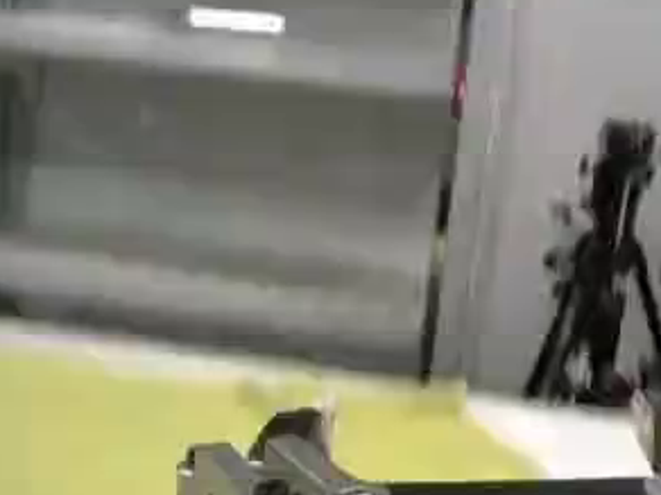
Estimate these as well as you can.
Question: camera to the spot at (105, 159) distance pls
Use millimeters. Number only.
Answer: 1610

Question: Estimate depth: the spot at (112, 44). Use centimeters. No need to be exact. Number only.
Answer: 148

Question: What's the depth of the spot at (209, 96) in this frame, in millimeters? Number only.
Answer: 1556

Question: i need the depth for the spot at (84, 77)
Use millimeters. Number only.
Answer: 1627

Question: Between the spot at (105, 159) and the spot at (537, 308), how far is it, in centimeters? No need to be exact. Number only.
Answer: 93

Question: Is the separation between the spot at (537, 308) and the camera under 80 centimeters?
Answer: No.

